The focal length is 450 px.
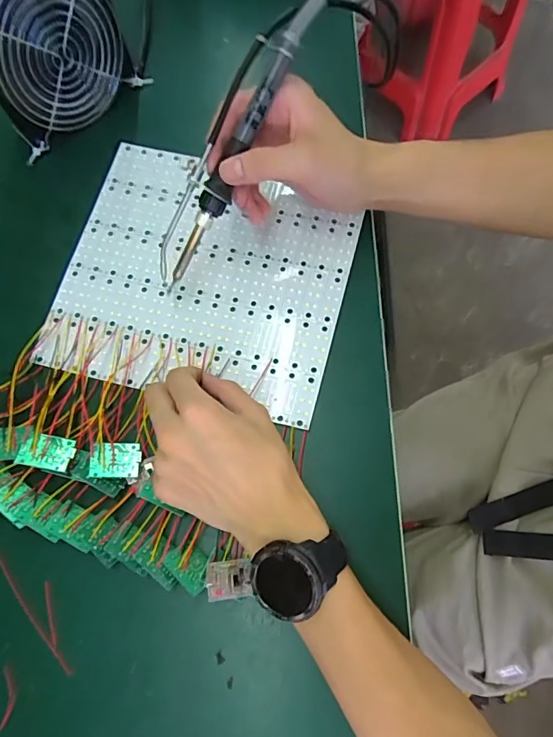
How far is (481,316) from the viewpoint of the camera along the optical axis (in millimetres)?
1189

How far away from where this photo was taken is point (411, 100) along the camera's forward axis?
1.373 metres

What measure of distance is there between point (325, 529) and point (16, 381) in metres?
0.273

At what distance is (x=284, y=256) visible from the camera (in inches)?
16.18

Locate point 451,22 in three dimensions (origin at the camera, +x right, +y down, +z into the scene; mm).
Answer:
(428, -818, 1234)

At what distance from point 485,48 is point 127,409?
1664 millimetres

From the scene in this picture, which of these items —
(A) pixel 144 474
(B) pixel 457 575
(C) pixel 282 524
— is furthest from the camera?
(B) pixel 457 575

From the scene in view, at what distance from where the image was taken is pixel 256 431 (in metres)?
0.299

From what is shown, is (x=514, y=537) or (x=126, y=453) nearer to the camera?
(x=126, y=453)

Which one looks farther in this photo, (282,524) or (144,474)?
(144,474)

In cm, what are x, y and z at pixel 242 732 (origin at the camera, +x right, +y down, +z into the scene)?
(-2.4, 25.0, 27.6)

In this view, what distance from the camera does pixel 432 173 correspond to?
1.259 feet

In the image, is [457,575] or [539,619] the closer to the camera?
[539,619]

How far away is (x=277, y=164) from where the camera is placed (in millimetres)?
343

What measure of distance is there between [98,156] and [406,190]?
0.301 m

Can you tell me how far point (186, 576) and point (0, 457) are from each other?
17.1 cm

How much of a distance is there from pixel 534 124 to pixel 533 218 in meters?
1.482

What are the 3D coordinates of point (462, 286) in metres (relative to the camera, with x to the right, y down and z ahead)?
(0.492, -0.204, 1.228)

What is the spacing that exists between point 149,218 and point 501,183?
0.298m

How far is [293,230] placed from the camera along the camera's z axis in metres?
0.420

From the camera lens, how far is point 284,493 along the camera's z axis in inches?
11.02

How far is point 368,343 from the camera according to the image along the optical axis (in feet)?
1.263

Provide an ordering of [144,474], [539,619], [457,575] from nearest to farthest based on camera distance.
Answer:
[144,474]
[539,619]
[457,575]
